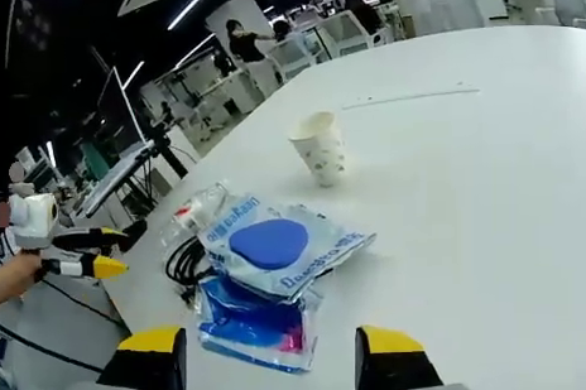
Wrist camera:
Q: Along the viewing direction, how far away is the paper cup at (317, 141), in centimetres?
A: 30.2
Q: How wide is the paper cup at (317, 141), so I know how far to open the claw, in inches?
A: 2.2
